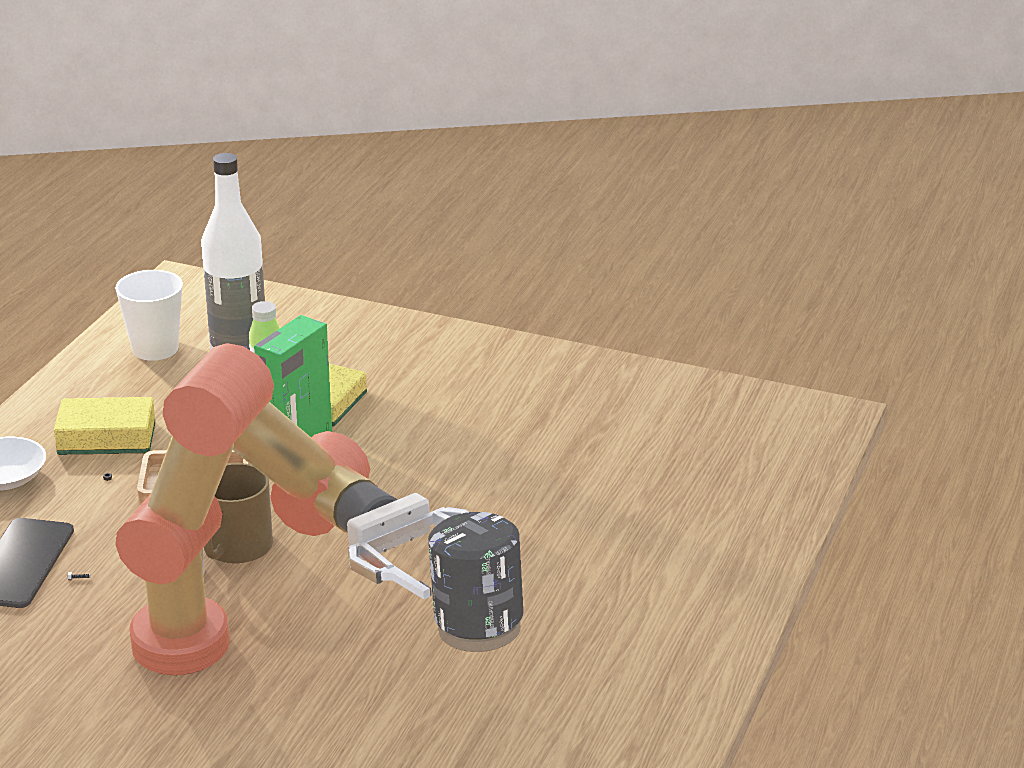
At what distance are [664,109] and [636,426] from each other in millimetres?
2932

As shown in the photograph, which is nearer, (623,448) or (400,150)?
(623,448)

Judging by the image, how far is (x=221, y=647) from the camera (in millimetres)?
2277

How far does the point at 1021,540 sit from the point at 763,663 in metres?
1.75

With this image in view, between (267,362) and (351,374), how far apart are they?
218 mm

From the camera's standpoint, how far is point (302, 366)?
2.56 metres

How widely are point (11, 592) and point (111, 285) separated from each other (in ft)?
7.91

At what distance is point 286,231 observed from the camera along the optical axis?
16.212 ft

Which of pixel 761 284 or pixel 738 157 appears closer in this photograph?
pixel 761 284

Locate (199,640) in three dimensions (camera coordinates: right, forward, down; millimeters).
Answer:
(-333, 2258, 273)

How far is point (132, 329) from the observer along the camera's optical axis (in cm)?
279.7

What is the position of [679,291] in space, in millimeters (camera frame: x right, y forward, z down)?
(371, 4701, -205)

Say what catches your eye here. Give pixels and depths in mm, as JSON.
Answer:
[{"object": "bottle", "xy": [231, 260], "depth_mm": 2690}, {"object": "box", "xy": [300, 373], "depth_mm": 2560}]

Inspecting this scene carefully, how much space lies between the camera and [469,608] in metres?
2.07

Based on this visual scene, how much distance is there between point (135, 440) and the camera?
261.8 cm

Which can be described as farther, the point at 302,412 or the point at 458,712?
the point at 302,412

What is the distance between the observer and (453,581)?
6.754ft

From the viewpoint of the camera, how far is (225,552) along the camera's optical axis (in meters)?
2.43
